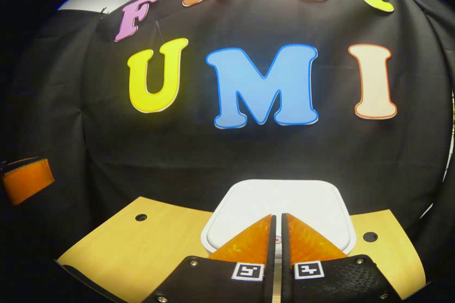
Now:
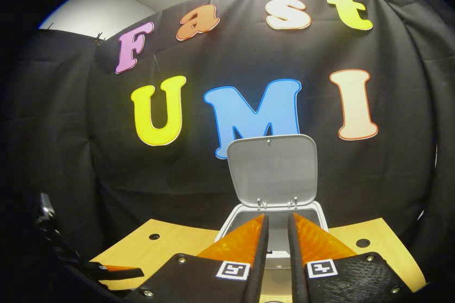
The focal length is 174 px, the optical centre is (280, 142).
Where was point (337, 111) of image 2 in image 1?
[355, 85]
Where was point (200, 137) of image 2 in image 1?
[198, 103]
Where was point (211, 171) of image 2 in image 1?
[208, 142]
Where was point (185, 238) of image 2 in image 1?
[175, 220]
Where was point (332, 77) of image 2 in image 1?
[351, 49]
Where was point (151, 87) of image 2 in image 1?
[150, 51]
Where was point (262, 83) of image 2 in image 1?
[274, 47]
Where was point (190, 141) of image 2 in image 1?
[187, 108]
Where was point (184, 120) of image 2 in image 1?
[182, 84]
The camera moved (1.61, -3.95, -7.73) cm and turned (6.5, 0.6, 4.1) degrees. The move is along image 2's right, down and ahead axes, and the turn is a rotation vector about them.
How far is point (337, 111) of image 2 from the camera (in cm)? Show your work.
Same point in image 1: (355, 85)
Lens distortion: too large to triangulate
Estimated depth: about 60.8 cm
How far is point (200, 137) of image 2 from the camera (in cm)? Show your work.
Same point in image 1: (198, 103)
Lens distortion: too large to triangulate
Estimated depth: about 59.3 cm
